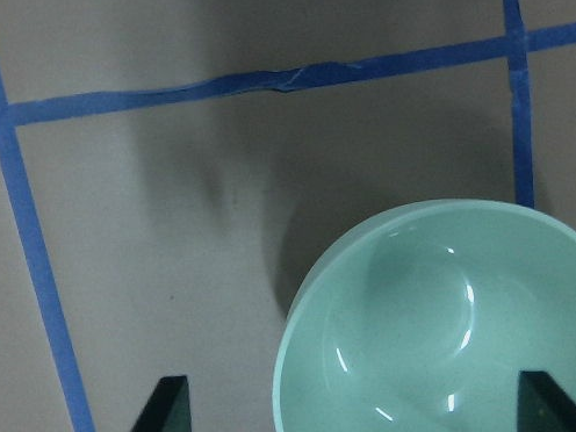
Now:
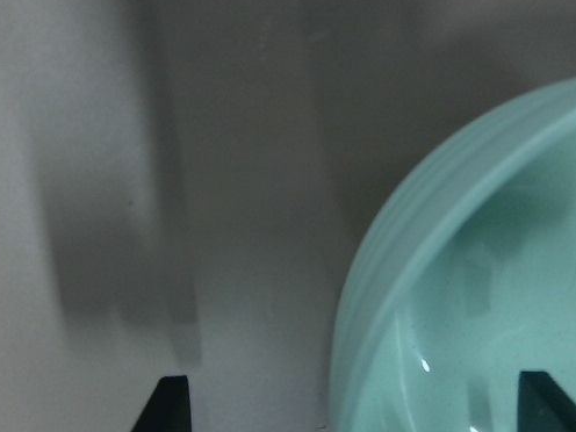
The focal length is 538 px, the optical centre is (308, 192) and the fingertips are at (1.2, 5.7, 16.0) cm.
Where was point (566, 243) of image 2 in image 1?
[416, 287]
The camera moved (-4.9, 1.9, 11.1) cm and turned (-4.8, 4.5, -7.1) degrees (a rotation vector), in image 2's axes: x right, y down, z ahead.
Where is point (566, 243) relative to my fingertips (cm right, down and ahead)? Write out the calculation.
Same point in image 1: (416, 287)
Lens distortion: small
Corrected for the turn = (416, 287) rotated by (4.8, -4.5, 7.1) degrees = (362, 250)
Disparity in x = 362 - 566 = -204 px
Pixels from centre = 362 - 308 = 54 px
Depth = (focal length · move right - pixels from centre · move ahead) / disparity = (538 · (-4.9) - 54 · 11.1) / (-204) = (-2636.2 - 599.4) / (-204) = -3235.6 / (-204) = 15.9 cm
Right of the camera = (x - centre x) · depth / focal length = (566 - 308) · 15.9 / 538 = 7.6 cm
Down from the camera = (y - centre y) · depth / focal length = (243 - 192) · 15.9 / 538 = 1.5 cm
From the fingertips = (right, down, depth) - fingertips = (7.6, 1.5, 15.9) - (1.2, 5.7, 16.0) = (6.4, -4.2, -0.1) cm
Is that point where the fingertips would close? no
